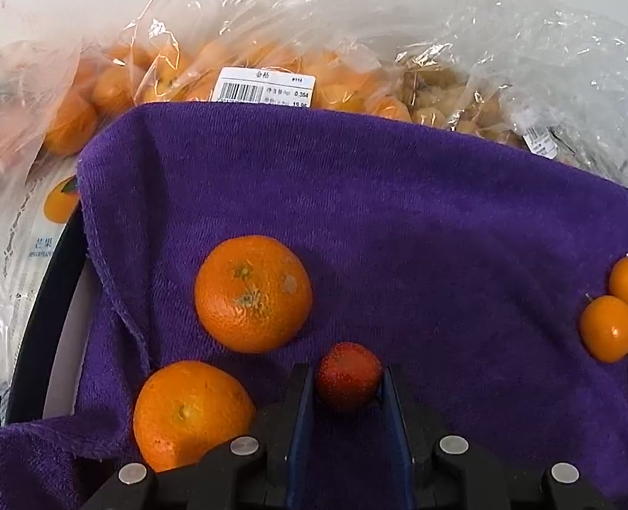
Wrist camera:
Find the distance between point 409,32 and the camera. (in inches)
Somewhere near 8.3 in.
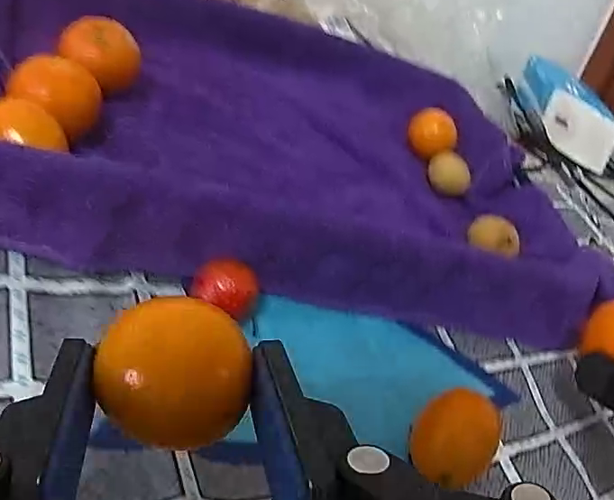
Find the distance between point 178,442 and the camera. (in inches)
Somewhere near 4.0 in.
